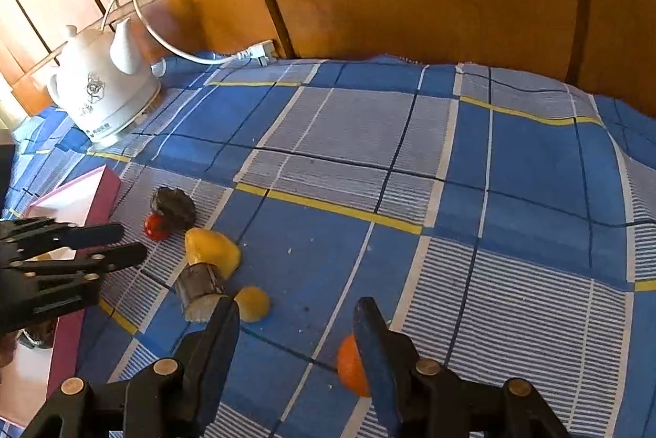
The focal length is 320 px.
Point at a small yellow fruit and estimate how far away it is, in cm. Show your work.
Location: (254, 303)
Edge pixels: (248, 286), (258, 320)
Size in the image = √((258 - 248)² + (320 - 286)²) = 35 px
Real size ≈ 2.3 cm
Depth = focal length × real size / size in the image = 320 × 2.3 / 35 = 21.0 cm
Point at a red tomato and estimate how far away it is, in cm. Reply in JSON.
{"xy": [158, 229], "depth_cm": 26.3}
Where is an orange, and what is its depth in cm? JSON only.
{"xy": [350, 372], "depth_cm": 15.1}
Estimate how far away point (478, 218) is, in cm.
20.5
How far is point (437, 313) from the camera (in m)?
0.18
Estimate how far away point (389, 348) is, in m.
0.09
